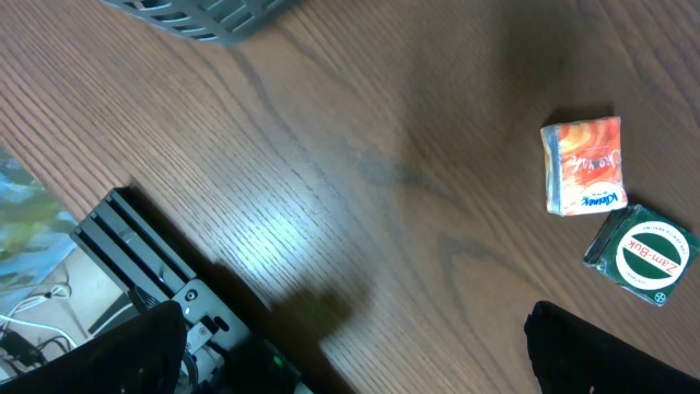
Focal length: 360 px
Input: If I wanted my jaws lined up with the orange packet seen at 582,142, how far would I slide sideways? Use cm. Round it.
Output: 18 centimeters to the right.
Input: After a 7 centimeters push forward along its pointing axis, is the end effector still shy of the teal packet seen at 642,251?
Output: Yes.
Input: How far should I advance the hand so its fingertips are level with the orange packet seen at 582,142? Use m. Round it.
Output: About 0.19 meters.
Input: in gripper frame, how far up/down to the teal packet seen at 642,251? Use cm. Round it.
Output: 9 centimeters down.
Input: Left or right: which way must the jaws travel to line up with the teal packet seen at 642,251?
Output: Right.
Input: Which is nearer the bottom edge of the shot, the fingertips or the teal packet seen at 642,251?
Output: The fingertips.
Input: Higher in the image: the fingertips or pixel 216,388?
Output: The fingertips.
